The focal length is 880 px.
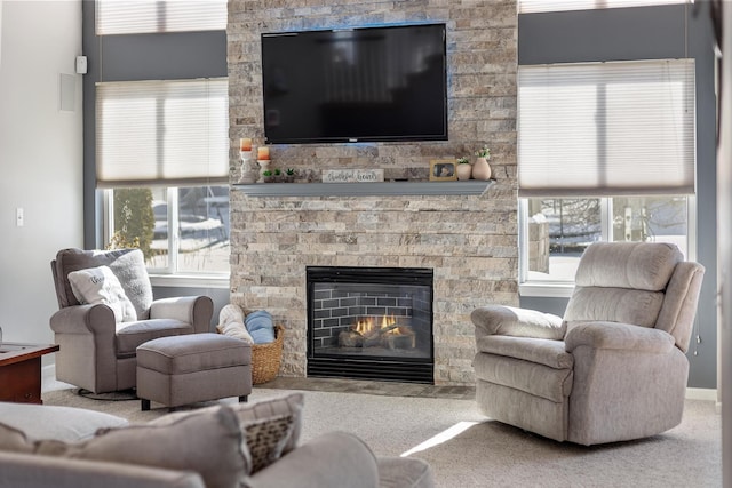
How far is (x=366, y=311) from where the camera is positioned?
617cm

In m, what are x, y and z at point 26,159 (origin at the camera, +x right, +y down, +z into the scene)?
(-2.39, -0.60, 6.24)

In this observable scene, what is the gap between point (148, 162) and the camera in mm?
6723

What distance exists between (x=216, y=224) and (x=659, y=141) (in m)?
3.22

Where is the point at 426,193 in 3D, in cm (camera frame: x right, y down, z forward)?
(40, -33, 583)

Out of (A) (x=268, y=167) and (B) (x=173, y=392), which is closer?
(B) (x=173, y=392)

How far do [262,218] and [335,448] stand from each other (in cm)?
444

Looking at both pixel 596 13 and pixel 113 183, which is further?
pixel 113 183

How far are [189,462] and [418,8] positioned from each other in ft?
15.9

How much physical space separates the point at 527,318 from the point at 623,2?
7.41 ft

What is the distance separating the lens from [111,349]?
210 inches

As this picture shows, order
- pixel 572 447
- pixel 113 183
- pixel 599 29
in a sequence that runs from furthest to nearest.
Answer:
pixel 113 183 → pixel 599 29 → pixel 572 447

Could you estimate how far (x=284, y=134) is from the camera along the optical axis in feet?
20.1

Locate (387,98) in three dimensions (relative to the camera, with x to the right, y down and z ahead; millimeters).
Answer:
(141, -968, 5895)

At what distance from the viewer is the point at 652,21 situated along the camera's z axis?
222 inches

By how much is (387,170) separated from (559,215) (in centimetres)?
120

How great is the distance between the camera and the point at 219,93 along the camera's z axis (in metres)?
6.55

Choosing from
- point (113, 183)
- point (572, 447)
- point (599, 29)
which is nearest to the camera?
point (572, 447)

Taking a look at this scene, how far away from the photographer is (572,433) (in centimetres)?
426

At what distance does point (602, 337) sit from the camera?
4215 mm

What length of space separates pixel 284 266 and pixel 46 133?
6.59ft

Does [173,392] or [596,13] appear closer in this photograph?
[173,392]

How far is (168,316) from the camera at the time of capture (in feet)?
19.2
